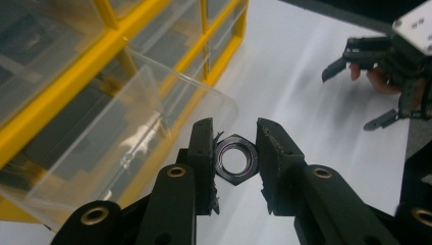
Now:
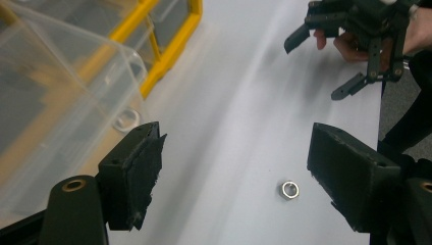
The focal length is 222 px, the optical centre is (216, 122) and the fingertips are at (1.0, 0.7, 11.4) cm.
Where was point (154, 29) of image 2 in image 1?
[210, 55]
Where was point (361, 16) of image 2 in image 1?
[399, 59]
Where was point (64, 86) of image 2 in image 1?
[143, 105]
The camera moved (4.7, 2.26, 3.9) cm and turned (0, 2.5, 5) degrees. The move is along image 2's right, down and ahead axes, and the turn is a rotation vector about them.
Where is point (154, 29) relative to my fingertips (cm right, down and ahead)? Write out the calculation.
Match in image 1: (210, 55)
Lens distortion: small
Without the rotation = (210, 55) rotated by (0, -2.5, -5) degrees = (194, 56)
Shift in x = 194 - 154 = 40 px
Pixels from centre = 194 - 216 = -22 px
Depth = (focal length × move right - pixels from centre × move ahead) / shift = (222 × 4.7 - (-22) × 3.9) / 40 = (1043.4 - (-85.8)) / 40 = 1129.2 / 40 = 28.2 cm
Right of the camera ≈ -7.9 cm
Down from the camera ≈ -12.0 cm
From the fingertips = (right, down, depth) - fingertips = (-7.9, -12.0, 28.2) - (1.0, 0.7, 11.4) = (-8.9, -12.7, 16.8) cm
Between the fingers? no
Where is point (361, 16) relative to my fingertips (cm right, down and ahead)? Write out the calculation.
Match in image 1: (399, 59)
Lens distortion: small
Without the rotation = (399, 59) rotated by (0, -2.5, -5) degrees = (377, 46)
Shift in y = 46 - 16 = 30 px
Pixels from centre = 46 - 122 = -76 px
Depth = (focal length × move down - pixels from centre × move ahead) / shift = (222 × 2.26 - (-76) × 3.9) / 30 = (501.72 - (-296.4)) / 30 = 798.12 / 30 = 26.6 cm
Right of the camera ≈ 17.6 cm
Down from the camera ≈ -12.8 cm
From the fingertips = (right, down, depth) - fingertips = (17.6, -12.8, 26.6) - (1.0, 0.7, 11.4) = (16.6, -13.5, 15.2) cm
Between the fingers? no
